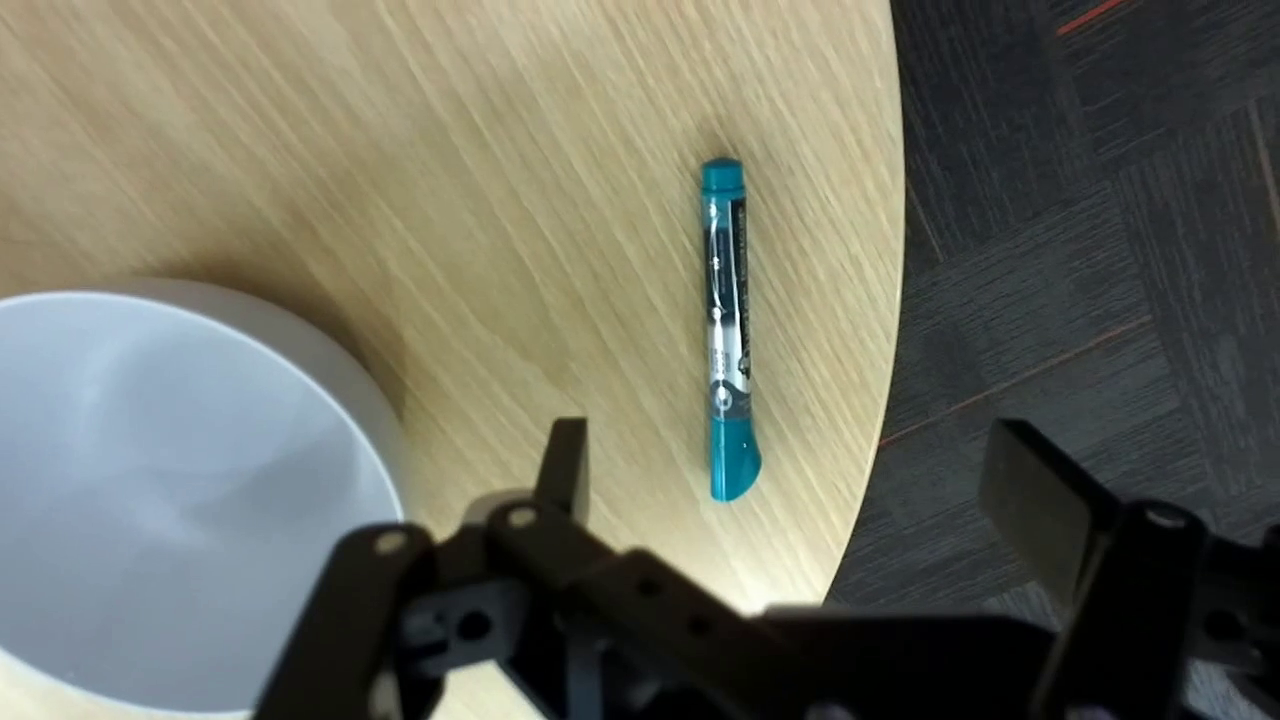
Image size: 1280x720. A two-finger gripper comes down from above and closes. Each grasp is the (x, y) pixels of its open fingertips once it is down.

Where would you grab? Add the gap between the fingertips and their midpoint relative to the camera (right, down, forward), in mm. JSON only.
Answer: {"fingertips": [[679, 338], [774, 333]], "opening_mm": 37, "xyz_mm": [31, -10, 284]}

